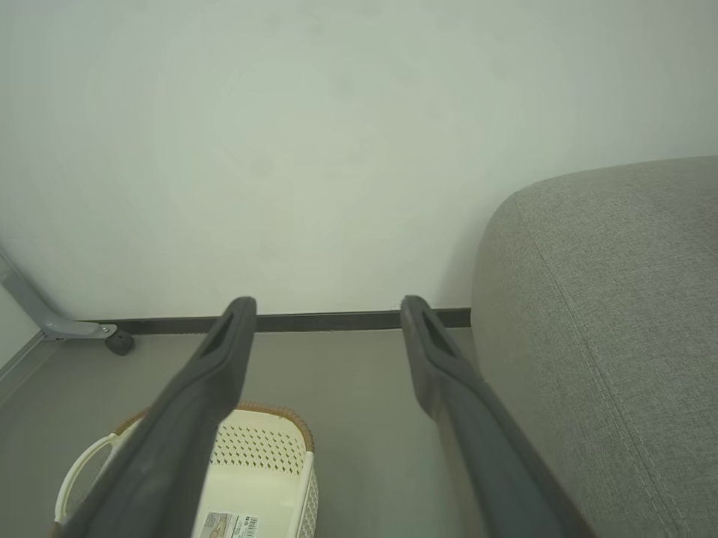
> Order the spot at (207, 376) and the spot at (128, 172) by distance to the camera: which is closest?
the spot at (207, 376)
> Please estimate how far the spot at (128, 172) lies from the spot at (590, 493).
approx. 759 millimeters
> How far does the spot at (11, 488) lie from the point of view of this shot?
approx. 584 millimeters
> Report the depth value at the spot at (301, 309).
approx. 776 millimeters
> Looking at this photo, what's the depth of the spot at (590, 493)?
approx. 208 millimeters
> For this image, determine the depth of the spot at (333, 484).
approx. 527 millimeters
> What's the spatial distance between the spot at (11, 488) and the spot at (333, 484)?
approx. 603 millimeters
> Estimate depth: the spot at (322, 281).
approx. 725 millimeters
